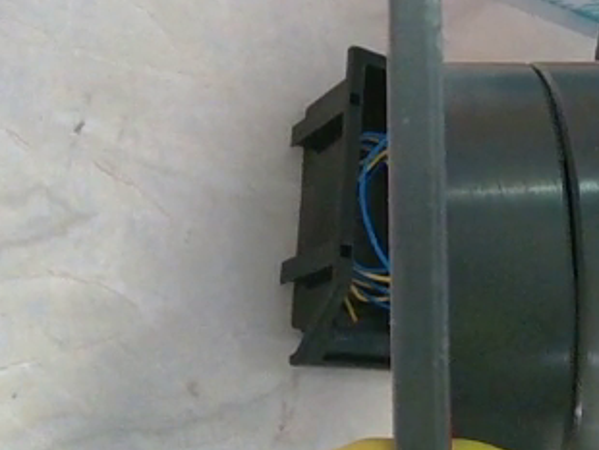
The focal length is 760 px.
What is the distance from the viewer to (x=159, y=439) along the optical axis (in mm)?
423

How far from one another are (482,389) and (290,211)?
0.382 meters

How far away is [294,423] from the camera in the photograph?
458mm

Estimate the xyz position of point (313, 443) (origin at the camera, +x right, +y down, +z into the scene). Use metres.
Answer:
(0.010, 0.130, 0.460)

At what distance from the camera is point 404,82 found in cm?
5.8

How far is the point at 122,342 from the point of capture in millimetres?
426

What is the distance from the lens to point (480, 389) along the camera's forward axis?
10.8 centimetres

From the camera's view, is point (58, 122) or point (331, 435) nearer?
point (58, 122)

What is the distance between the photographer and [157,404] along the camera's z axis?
1.399ft

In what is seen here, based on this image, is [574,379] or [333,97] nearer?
[574,379]

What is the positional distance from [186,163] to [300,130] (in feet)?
0.246

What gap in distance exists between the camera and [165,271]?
44.5 centimetres

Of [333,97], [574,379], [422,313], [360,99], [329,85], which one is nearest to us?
[422,313]

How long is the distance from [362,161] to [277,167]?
0.072 m

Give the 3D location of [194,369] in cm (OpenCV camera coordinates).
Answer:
(-5.7, 8.0, 43.9)

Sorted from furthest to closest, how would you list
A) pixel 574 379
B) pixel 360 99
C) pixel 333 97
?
pixel 333 97 > pixel 360 99 > pixel 574 379

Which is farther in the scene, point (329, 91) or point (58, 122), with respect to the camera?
point (329, 91)

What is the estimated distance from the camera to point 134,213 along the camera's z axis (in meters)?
0.444

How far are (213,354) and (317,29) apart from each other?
0.765ft

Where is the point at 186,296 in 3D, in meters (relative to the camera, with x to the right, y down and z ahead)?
(-0.062, 0.040, 0.447)

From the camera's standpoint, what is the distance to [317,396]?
468 millimetres

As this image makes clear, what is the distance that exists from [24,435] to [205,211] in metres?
0.151

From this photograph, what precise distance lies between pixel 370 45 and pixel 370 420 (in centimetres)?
26.1
